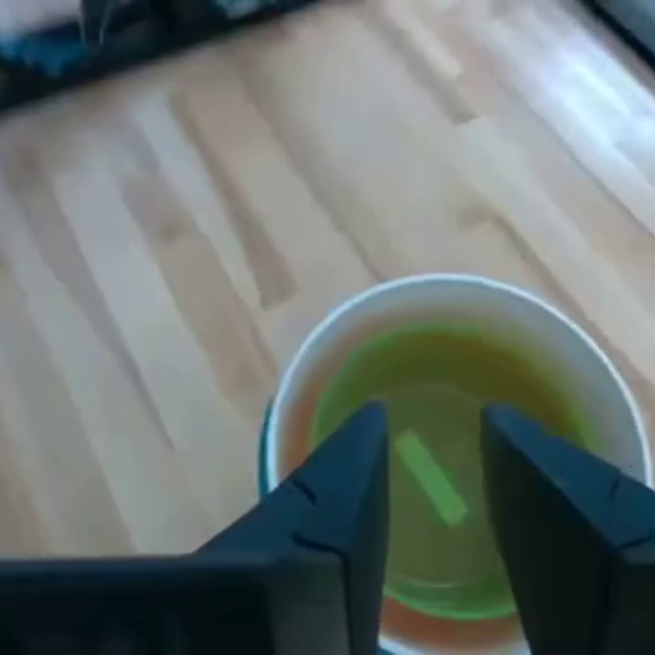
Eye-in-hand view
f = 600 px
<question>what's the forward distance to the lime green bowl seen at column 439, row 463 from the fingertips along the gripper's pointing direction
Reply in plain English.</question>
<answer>Along the tool axis, the lime green bowl seen at column 439, row 463 sits beyond the tool tip by 142 mm.</answer>
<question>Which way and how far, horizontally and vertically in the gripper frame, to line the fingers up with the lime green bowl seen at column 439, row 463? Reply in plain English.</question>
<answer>The in-plane displacement from the gripper axis to the lime green bowl seen at column 439, row 463 amounts to 10 mm to the right and 101 mm down.</answer>
